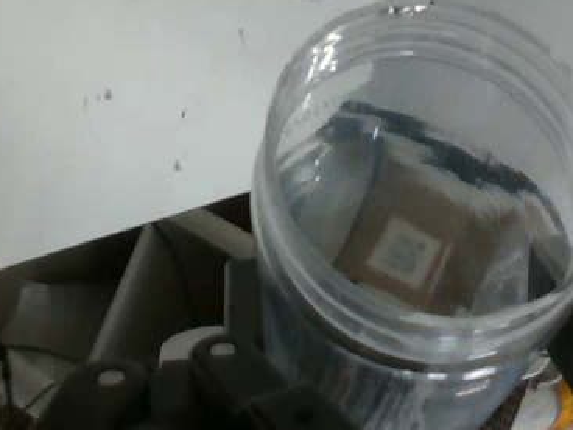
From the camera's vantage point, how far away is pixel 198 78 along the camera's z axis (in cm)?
62.0

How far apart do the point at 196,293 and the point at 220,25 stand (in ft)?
2.944

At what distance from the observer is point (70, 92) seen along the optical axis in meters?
0.500

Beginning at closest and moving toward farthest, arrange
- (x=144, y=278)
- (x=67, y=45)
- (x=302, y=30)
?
1. (x=67, y=45)
2. (x=302, y=30)
3. (x=144, y=278)

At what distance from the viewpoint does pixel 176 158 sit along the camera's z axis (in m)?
0.652

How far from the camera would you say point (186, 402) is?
140 millimetres

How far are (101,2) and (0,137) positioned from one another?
87 mm

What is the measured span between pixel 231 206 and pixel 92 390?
1294 mm

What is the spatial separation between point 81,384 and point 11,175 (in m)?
0.377

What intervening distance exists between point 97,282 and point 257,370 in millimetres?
1624

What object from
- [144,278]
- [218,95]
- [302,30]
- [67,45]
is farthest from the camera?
[144,278]

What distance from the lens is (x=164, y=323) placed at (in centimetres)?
154.5

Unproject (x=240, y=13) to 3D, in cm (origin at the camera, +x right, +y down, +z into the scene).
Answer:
(-3.1, -13.5, 62.5)

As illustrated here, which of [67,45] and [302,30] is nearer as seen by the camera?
[67,45]

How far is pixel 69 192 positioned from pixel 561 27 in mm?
717

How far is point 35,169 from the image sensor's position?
50.6 centimetres

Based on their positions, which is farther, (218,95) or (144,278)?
(144,278)

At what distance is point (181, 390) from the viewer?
0.467 feet

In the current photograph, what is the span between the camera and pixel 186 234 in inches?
55.77

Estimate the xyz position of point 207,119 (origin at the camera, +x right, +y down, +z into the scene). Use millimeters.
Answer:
(-56, -68, 662)

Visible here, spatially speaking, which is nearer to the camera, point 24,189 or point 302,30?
point 24,189

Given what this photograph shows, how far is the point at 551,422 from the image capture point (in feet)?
7.714

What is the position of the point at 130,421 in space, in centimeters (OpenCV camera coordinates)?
(-2.2, 2.9, 13.4)
